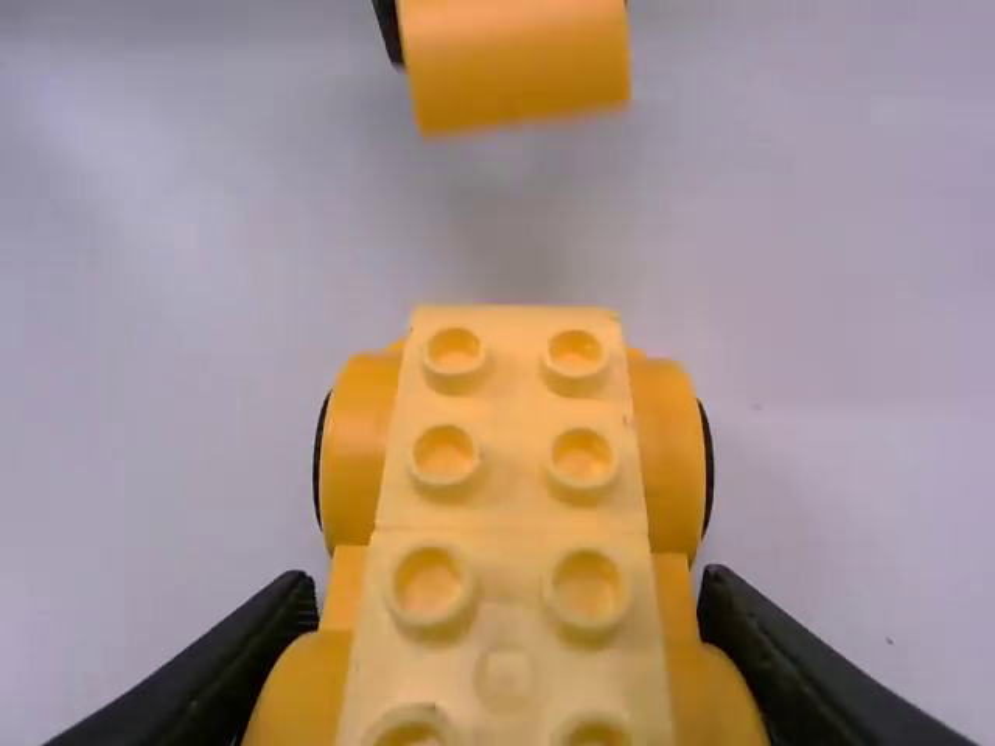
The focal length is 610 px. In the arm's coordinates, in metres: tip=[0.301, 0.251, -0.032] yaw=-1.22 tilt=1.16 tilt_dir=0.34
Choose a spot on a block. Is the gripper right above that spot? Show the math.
Block: pixel (499, 637)
Spot straight below the gripper: (503, 603)
Gap right in the image ~ -0.001 m
Gap up in the image ~ -0.014 m
Image right, in the arm's axes = (cos(yaw), sin(yaw)) = (cos(-1.22), sin(-1.22)) = (0.344, -0.939)
Image up, in the arm's axes = (-sin(yaw), cos(yaw)) = (0.939, 0.344)
Move = gap right * image right + gap up * image up = -0.001 * (0.344, -0.939) + (-0.014) * (0.939, 0.344) = (-0.013, -0.004) m
New position = tip + move = (0.301, 0.251) + (-0.013, -0.004) = (0.288, 0.247) m
Distance to move = sqrt((-0.013)**2 + (-0.004)**2) = 0.014 m
Lined up (within 0.02 m)? 0.014 < 0.02, so yes
